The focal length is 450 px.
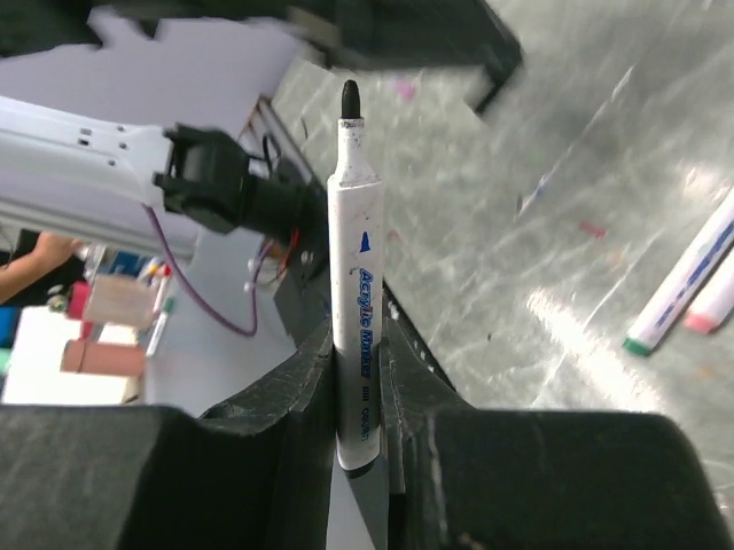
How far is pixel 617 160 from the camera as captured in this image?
24.7 centimetres

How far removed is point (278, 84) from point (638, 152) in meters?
0.587

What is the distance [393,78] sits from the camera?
1.433 ft

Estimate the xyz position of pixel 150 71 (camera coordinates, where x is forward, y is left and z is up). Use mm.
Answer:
(624, 315, 282)

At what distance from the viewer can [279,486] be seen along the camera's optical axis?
57 mm

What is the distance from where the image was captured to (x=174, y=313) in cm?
78.7

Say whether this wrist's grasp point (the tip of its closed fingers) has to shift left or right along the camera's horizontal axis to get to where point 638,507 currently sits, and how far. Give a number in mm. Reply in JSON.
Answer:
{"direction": "right", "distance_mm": 23}

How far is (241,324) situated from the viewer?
0.565 metres

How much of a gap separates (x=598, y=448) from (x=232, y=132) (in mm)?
776

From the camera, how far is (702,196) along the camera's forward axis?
21.1cm

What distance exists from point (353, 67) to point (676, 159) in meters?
0.167

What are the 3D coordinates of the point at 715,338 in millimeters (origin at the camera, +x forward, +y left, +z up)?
(194, -148, -29)

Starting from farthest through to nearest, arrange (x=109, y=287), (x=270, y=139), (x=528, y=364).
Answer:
(x=109, y=287)
(x=270, y=139)
(x=528, y=364)

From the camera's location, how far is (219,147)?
0.416m

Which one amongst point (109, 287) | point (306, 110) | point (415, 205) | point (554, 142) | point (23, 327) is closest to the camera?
point (554, 142)

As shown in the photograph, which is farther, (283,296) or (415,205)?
(283,296)

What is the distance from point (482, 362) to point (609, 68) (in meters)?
0.192

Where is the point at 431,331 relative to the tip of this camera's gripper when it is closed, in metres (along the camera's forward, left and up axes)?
(0.173, -0.045, -0.024)

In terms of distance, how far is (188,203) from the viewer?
40.7cm

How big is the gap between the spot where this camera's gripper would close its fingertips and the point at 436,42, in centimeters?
13.8

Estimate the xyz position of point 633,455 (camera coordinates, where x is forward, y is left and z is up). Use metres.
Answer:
(0.032, -0.018, -0.013)

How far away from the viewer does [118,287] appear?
0.847 m

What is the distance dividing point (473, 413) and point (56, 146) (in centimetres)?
44.2

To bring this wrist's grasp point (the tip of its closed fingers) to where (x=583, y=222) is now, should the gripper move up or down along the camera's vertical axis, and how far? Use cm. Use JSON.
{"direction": "up", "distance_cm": 4.7}

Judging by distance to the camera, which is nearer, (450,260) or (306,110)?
(450,260)

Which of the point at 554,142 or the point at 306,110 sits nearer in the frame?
the point at 554,142

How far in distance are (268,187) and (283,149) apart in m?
0.137
